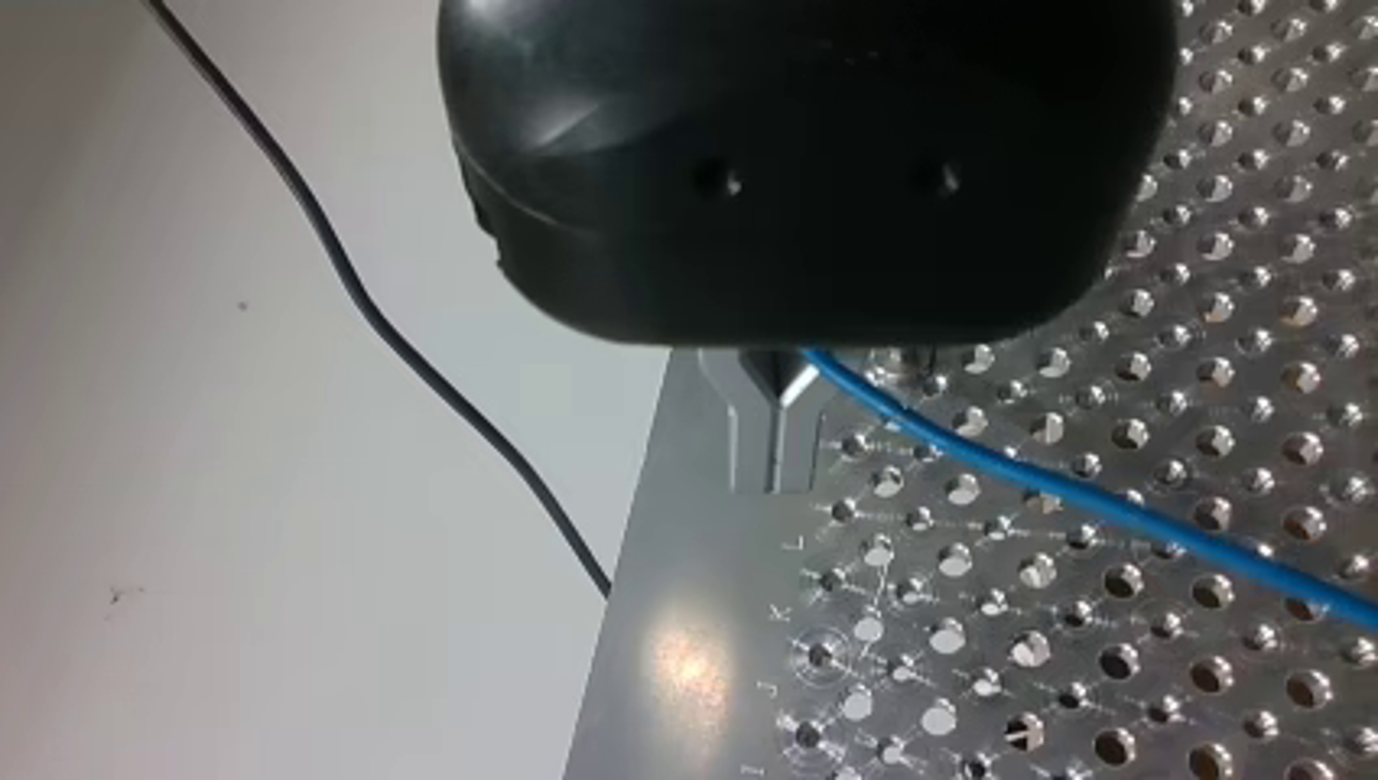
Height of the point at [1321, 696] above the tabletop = 0.0 cm
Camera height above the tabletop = 25.8 cm
